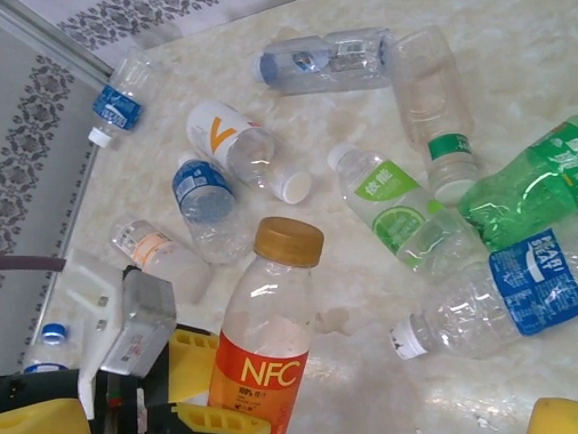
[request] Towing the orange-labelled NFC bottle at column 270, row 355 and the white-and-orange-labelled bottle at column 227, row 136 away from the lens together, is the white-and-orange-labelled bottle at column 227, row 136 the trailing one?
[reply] no
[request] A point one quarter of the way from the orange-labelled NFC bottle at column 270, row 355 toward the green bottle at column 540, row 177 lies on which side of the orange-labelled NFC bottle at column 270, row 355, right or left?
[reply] right
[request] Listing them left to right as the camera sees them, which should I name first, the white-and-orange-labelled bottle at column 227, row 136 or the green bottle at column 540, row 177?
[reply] the white-and-orange-labelled bottle
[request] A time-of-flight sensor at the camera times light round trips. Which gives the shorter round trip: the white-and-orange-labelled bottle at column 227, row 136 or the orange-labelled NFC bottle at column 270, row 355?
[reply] the orange-labelled NFC bottle
